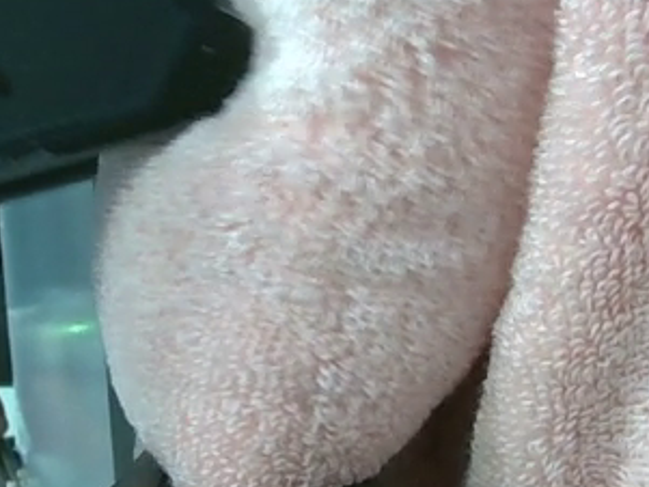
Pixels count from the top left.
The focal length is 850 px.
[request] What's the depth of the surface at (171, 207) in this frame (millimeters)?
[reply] Approx. 109 millimeters
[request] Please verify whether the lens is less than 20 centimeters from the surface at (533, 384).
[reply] Yes
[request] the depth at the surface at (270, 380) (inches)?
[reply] Approx. 4.1 inches
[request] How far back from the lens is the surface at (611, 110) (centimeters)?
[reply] Approx. 10.1 centimeters
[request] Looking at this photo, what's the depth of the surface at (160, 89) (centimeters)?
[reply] Approx. 10.9 centimeters
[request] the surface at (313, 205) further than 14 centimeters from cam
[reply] No
